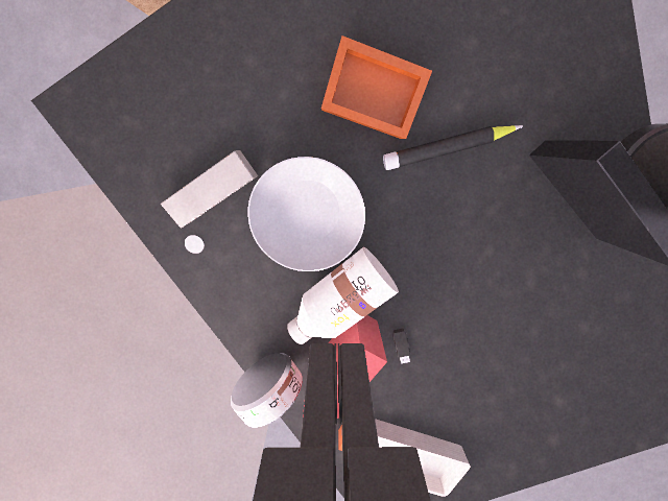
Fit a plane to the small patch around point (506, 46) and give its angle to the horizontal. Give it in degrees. 0°.
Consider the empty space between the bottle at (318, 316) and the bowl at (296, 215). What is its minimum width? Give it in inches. 0.2 inches.
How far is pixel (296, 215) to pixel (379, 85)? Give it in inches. 6.1 inches.
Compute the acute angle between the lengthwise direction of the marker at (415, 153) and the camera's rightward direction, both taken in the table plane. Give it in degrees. 15°.
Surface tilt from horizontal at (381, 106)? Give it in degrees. 0°.
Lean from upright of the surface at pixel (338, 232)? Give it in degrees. 61°.
